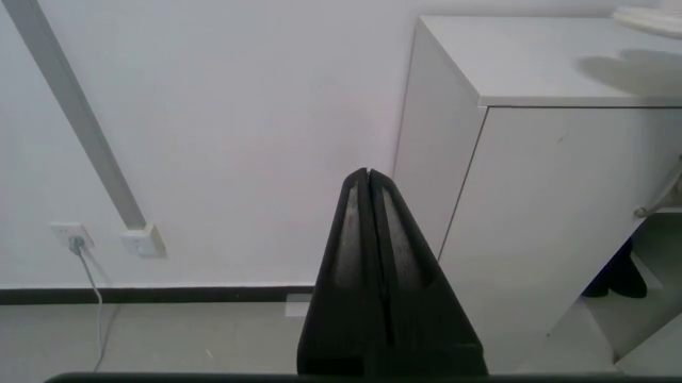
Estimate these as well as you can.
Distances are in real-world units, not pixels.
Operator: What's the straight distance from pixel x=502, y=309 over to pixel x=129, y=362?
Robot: 86.7 cm
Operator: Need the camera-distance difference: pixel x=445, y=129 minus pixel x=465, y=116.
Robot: 5.3 cm
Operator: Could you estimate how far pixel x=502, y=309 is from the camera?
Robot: 52.4 cm
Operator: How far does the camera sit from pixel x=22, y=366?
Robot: 84.8 cm
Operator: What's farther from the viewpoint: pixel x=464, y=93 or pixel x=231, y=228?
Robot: pixel x=231, y=228
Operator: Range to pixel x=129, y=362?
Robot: 85.6 cm
